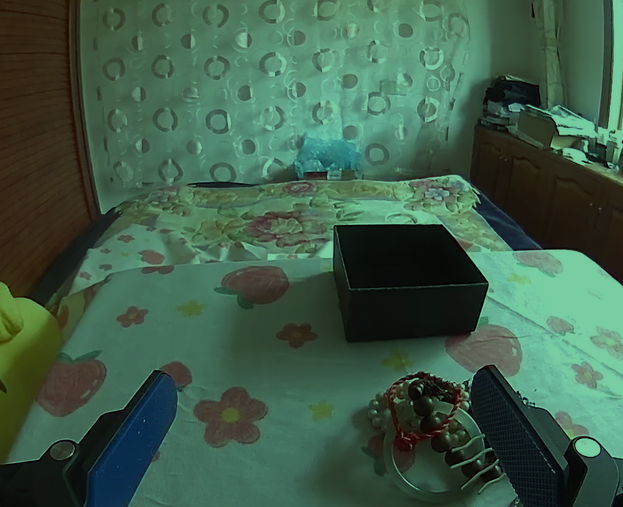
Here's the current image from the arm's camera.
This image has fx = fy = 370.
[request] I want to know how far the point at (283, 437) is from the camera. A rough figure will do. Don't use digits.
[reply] Twenty-three centimetres
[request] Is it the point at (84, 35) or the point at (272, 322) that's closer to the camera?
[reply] The point at (272, 322)
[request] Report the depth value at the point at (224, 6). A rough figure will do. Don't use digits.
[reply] One hundred sixty-eight centimetres
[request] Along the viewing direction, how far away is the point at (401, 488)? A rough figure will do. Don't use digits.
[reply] Nineteen centimetres
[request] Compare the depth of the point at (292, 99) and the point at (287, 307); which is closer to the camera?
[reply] The point at (287, 307)
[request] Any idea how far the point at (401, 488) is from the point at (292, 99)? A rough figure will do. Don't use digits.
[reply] Two hundred ten centimetres
